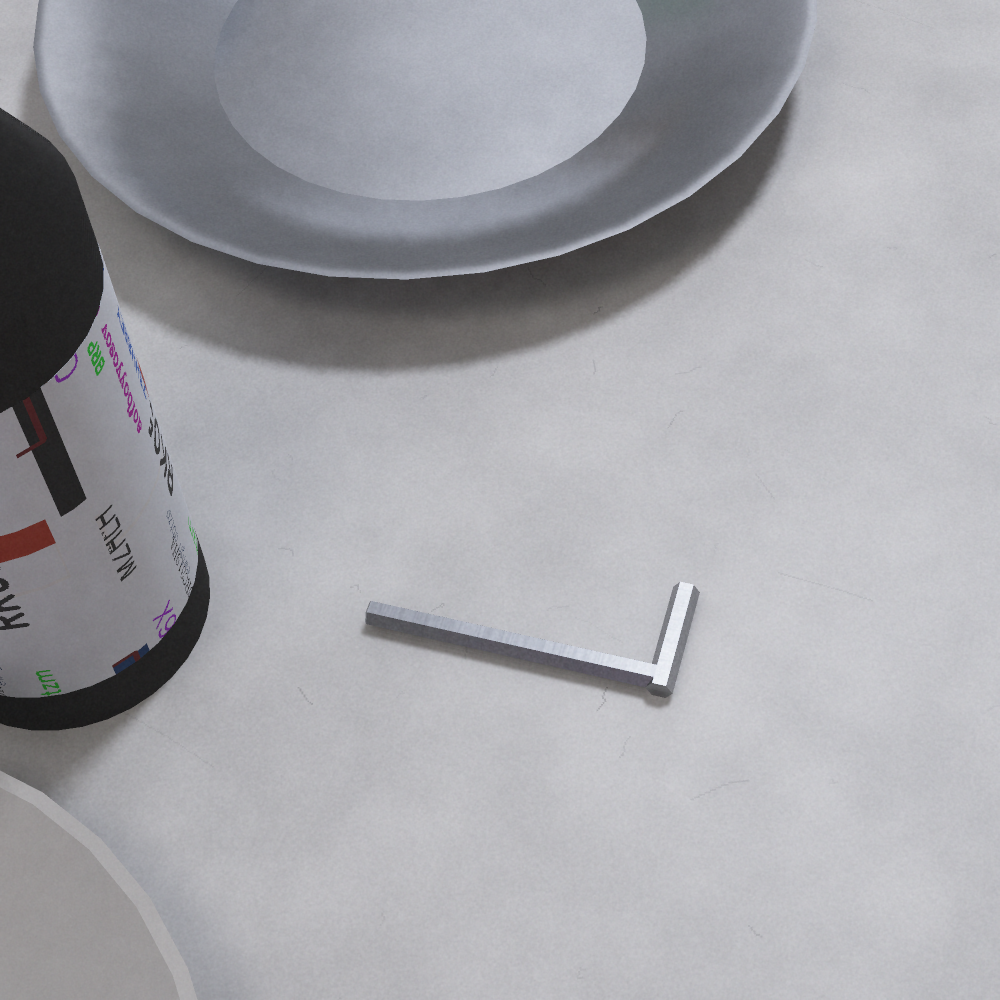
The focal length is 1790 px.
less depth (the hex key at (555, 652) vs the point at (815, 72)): The hex key at (555, 652)
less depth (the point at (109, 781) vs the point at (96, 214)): The point at (109, 781)
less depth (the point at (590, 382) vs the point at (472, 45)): The point at (590, 382)
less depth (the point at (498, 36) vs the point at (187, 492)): The point at (187, 492)
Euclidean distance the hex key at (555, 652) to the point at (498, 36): 20.5 centimeters
